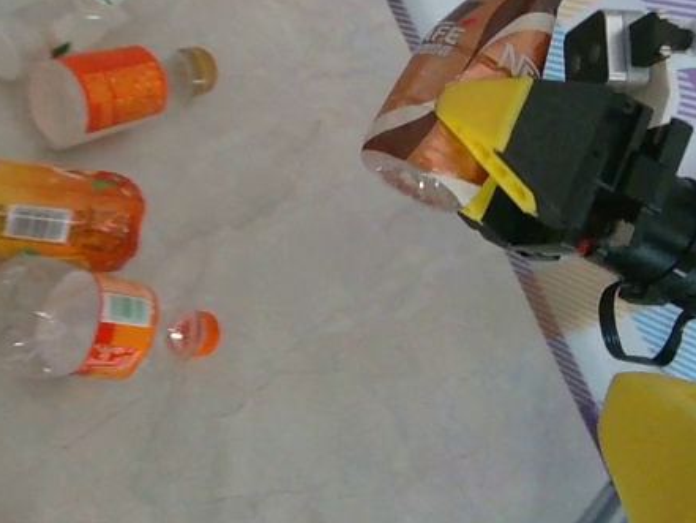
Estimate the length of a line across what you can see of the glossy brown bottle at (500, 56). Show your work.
True size: about 5.3 cm
Edges: (438, 24), (537, 76)
Apparent size = sqrt((537 - 438)^2 + (76 - 24)^2) = 112 px
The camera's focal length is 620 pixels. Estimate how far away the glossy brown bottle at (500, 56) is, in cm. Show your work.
Depth = focal length * true size / apparent size = 620 * 5.3 / 112 = 29.3 cm
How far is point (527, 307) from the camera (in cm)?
73.3
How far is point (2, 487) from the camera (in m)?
0.32
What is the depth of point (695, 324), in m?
0.68
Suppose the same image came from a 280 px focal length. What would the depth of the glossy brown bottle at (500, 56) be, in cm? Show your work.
Depth = focal length * true size / apparent size = 280 * 5.3 / 112 = 13.2 cm
